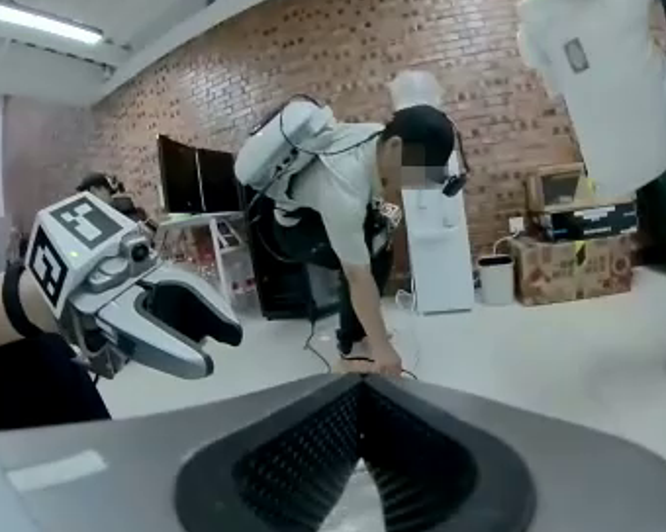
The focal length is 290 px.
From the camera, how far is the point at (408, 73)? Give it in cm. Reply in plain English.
The estimated depth of the point at (408, 73) from the camera is 134.0 centimetres.
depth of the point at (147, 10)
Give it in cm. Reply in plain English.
Relative to the camera, the point at (147, 10) sits at a depth of 202.2 centimetres.
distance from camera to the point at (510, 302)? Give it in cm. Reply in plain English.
The point at (510, 302) has a depth from the camera of 140.5 centimetres.
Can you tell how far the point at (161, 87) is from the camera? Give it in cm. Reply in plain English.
The camera is separated from the point at (161, 87) by 242.7 centimetres.
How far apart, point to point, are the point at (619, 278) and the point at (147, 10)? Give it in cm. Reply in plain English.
The real-world distance between the point at (619, 278) and the point at (147, 10) is approximately 425.0 centimetres.
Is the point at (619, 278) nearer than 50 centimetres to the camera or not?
no
